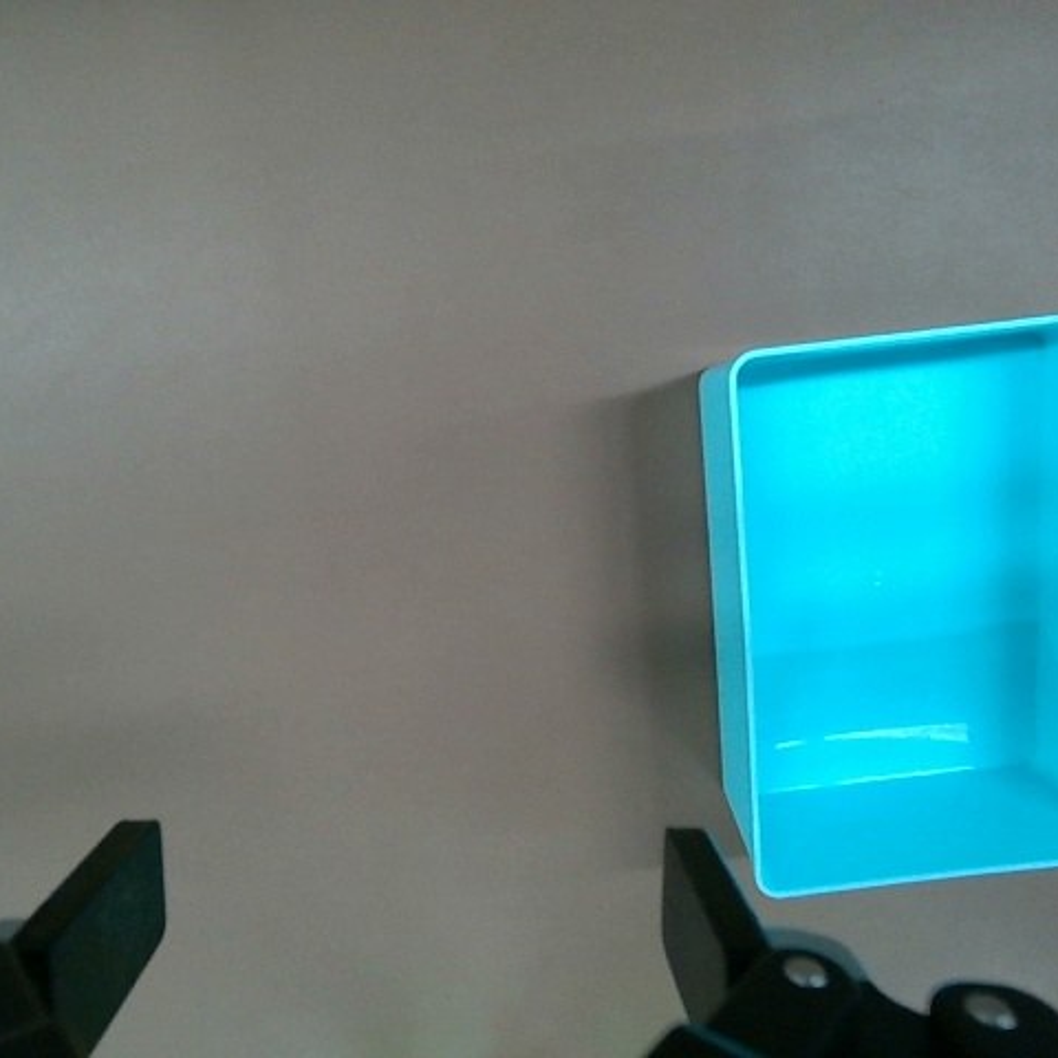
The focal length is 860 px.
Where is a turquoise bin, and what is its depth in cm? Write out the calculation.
Pixel: (940, 505)
Endpoints: (936, 331), (969, 875)
Size in pixels = √((969 - 936)² + (875 - 331)²) = 545 px
Real size ≈ 33.5 cm
Distance from the camera = focal length · real size / size in pixels = 860 · 33.5 / 545 = 52.9 cm
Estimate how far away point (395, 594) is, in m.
0.57
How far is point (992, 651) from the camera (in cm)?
58.3
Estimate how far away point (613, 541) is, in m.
0.56
